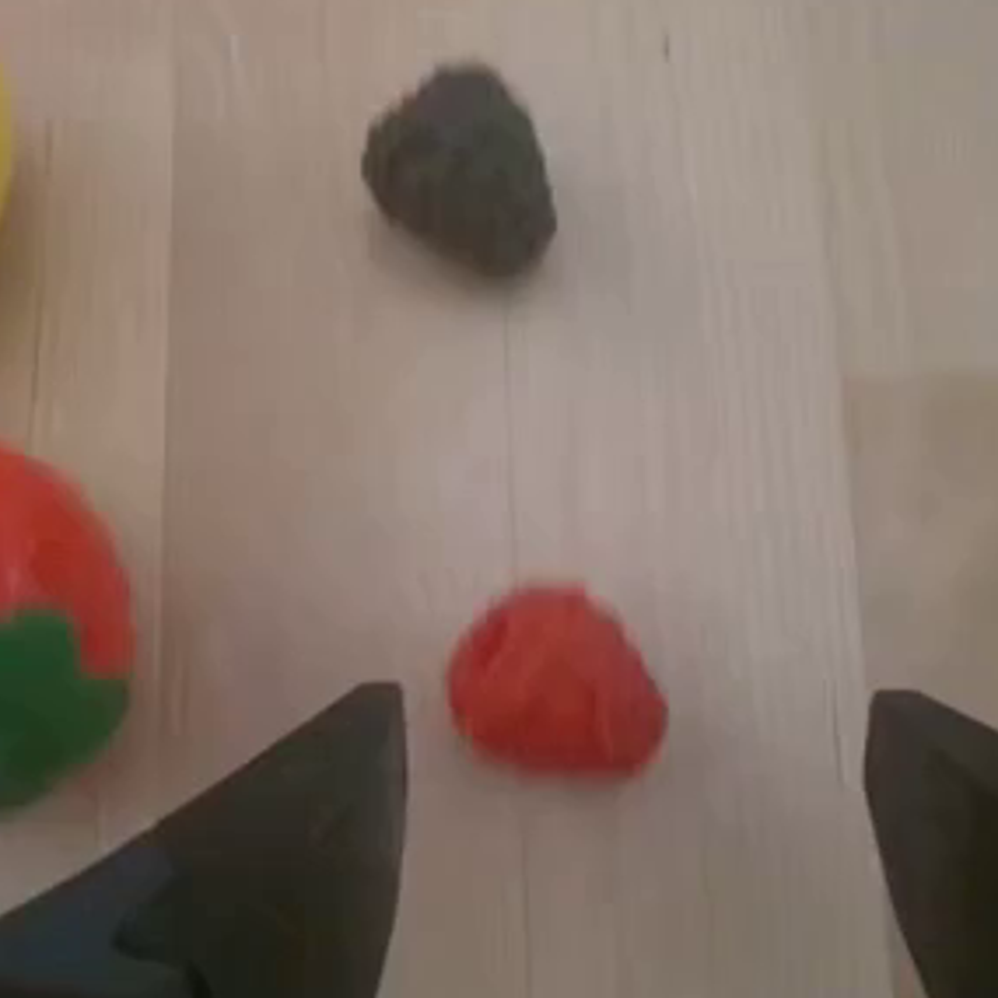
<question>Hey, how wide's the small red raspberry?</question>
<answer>Roughly 2.5 cm</answer>
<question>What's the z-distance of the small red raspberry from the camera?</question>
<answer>Roughly 13.5 cm</answer>
